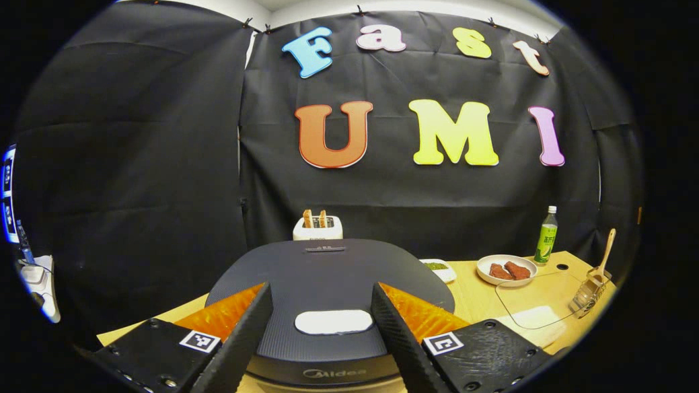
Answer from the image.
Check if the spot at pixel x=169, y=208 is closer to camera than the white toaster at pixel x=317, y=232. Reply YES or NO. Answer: NO
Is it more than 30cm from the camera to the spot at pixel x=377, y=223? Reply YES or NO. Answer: YES
